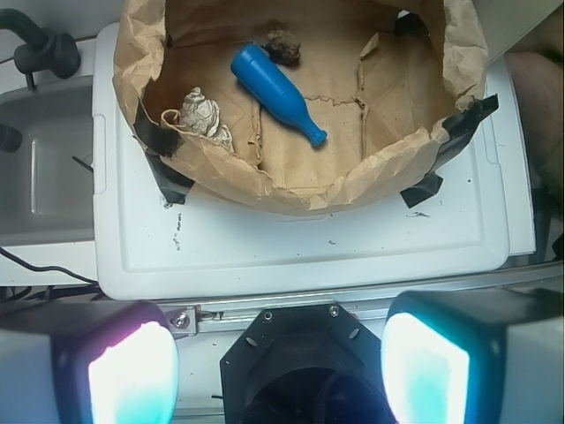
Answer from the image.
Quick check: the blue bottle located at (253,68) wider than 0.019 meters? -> yes
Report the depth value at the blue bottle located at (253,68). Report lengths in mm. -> approximately 257 millimeters
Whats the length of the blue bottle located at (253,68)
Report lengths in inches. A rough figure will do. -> approximately 4 inches
